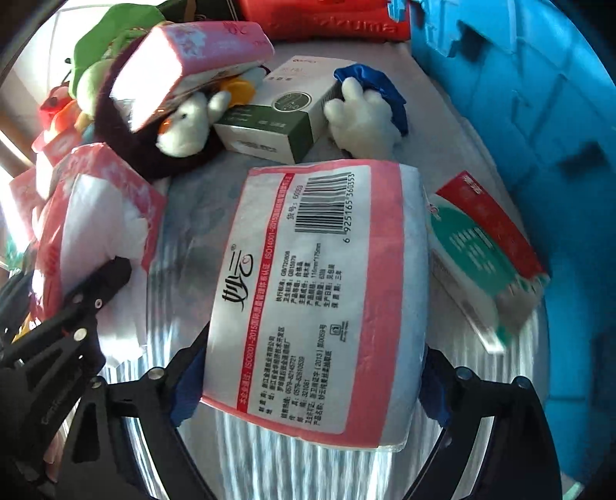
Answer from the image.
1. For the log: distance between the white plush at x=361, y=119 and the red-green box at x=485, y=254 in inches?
Straight line: 4.4 inches.
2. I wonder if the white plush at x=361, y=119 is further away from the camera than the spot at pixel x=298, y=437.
Yes.
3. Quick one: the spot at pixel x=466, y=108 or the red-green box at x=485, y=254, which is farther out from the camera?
The spot at pixel x=466, y=108, it's more distant.
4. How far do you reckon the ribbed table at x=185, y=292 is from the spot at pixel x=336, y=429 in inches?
Estimated: 5.3 inches.
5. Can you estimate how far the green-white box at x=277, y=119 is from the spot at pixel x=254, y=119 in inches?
Around 0.8 inches, point to point.
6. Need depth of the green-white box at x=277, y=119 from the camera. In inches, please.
Around 5.9 inches.
